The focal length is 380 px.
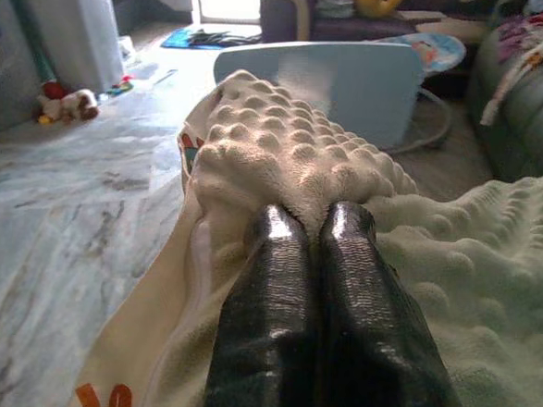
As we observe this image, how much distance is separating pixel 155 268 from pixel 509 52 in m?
1.443

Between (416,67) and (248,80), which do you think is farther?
(416,67)

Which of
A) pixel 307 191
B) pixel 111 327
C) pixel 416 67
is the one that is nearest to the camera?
pixel 307 191

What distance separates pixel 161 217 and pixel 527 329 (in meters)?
1.189

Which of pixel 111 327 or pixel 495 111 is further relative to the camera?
pixel 495 111

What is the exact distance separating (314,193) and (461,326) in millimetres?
51

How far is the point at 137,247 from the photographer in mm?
1116

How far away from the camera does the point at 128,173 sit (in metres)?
1.388

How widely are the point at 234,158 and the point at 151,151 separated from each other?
1.471 metres

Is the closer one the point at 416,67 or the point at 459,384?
the point at 459,384

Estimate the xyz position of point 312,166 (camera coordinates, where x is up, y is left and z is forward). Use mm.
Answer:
(11, -12, 114)

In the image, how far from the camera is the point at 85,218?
121.0cm

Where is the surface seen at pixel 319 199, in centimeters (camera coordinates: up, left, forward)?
(0.1, -1.3, 9.9)

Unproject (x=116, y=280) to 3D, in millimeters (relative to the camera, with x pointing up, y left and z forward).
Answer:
(-208, 416, 1026)

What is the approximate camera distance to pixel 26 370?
2.800 feet

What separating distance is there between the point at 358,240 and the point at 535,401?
0.174ft

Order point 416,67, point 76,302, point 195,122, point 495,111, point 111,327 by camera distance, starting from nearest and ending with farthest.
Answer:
point 111,327
point 195,122
point 416,67
point 76,302
point 495,111

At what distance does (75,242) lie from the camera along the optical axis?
3.706 feet

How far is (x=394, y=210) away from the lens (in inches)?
4.76

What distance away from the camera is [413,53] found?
0.613m

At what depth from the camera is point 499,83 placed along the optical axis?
1.212m

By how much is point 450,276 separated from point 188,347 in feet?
0.235

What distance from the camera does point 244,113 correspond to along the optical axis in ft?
0.507
